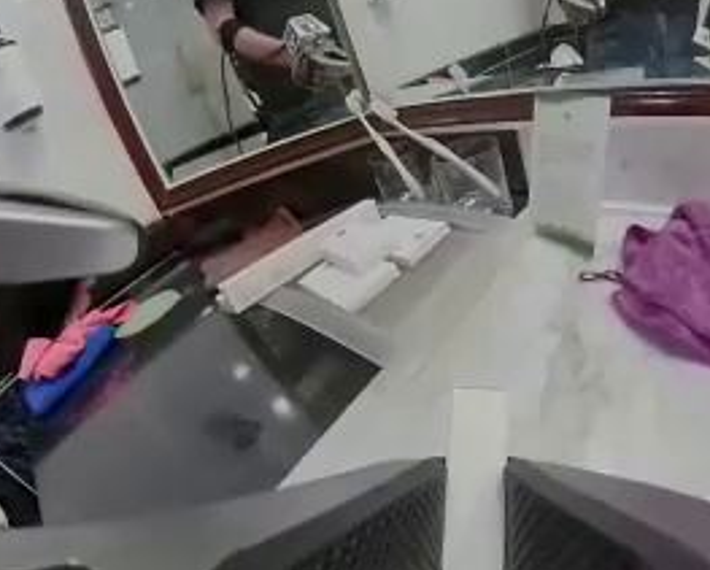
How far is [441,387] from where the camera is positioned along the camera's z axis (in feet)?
0.964

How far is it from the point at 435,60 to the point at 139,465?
44.03 inches

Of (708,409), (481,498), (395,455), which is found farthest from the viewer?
(395,455)

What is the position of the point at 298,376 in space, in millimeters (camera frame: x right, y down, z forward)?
(-52, 82, 376)

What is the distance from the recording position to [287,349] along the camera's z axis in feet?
1.364

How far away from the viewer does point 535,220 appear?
383 millimetres

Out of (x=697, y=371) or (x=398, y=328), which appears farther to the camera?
(x=398, y=328)

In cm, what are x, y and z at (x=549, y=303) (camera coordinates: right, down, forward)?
(15.8, 1.8, 30.9)

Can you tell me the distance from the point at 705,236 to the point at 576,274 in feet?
0.384

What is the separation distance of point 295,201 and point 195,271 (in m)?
0.208

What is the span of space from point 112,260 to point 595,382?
0.287m

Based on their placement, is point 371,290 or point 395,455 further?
point 371,290

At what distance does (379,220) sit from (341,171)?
193 mm

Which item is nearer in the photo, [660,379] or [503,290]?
[660,379]

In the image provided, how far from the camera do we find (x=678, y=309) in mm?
215

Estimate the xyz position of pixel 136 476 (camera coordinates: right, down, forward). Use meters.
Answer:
(-0.204, 0.171, 0.357)

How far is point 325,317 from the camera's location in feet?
1.118

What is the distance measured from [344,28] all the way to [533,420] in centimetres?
53.9

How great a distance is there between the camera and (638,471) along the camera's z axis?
17.8cm

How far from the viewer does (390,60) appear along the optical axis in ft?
3.063

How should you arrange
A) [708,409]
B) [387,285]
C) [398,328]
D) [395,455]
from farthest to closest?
[387,285], [398,328], [395,455], [708,409]

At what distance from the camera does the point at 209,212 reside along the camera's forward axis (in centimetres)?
69.1

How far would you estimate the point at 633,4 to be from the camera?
0.639 m
